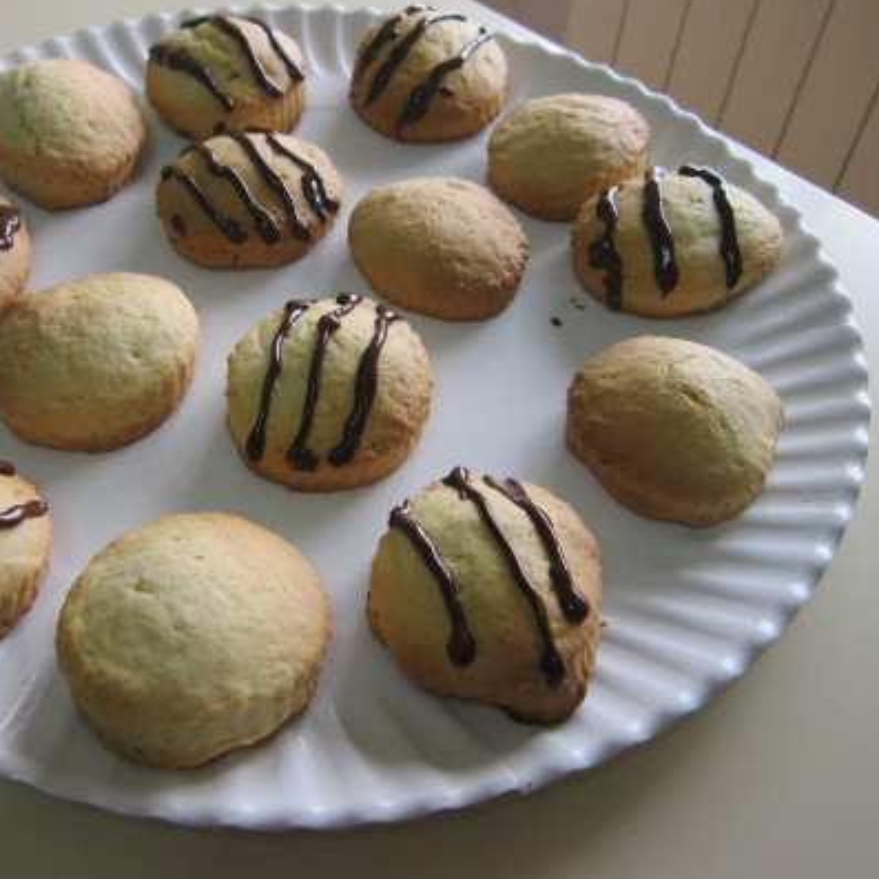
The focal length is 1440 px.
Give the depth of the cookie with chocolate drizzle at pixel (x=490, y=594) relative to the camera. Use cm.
31.9 centimetres or so.
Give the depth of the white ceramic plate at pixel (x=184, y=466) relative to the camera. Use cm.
37.3 centimetres or so.
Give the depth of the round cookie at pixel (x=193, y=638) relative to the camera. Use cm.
31.1 centimetres or so.
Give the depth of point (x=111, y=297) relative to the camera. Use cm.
38.3 centimetres or so.
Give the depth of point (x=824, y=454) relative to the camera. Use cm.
36.2 centimetres or so.
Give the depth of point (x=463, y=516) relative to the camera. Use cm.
33.2 centimetres or so.
